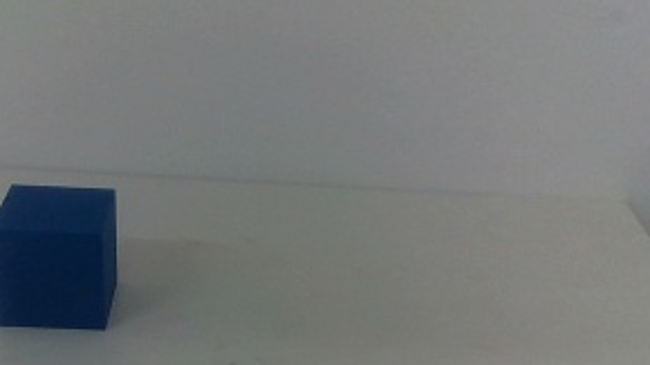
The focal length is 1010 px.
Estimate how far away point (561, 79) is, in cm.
60.5
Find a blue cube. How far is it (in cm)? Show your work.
Location: (52, 227)
Endpoints: (52, 186), (52, 325)
Size in the image = 325 - 186 = 139 px
Physical size: about 6.7 cm
Depth = focal length * physical size / size in the image = 1010 * 6.7 / 139 = 48.7 cm
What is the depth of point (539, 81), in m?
0.607
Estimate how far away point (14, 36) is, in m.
0.616
